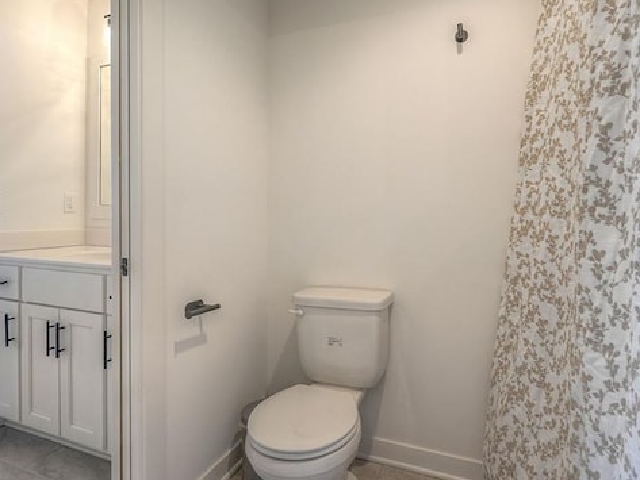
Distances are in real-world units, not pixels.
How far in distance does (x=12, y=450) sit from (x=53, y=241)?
1.04 meters

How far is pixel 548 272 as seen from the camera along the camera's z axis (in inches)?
46.5

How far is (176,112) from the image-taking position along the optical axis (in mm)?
1310

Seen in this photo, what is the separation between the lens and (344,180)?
1.75m

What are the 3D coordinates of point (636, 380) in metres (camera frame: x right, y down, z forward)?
(0.56, 0.25, 0.66)

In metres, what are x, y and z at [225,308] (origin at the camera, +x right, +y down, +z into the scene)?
(-0.41, 0.30, 1.62)

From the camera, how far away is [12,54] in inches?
75.3

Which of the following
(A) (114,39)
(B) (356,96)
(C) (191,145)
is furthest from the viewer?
(B) (356,96)

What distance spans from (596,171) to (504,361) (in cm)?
86

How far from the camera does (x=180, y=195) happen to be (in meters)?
1.34

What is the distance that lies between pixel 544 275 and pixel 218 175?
128 cm

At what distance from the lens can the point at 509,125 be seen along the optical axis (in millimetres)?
1483

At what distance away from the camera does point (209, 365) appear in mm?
1530

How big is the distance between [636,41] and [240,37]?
147 cm

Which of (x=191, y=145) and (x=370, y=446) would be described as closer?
(x=191, y=145)

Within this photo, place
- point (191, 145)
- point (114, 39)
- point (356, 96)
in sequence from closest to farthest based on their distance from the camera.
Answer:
1. point (114, 39)
2. point (191, 145)
3. point (356, 96)

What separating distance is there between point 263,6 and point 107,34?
3.22 ft

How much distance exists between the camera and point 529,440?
1.23 meters

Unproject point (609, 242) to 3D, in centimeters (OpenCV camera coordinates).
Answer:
(62, 0, 78)

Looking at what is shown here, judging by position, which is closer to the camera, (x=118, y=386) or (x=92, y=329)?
(x=118, y=386)

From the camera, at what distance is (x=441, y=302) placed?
163 centimetres

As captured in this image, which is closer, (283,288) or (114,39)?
(114,39)

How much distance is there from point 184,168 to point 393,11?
3.84 ft
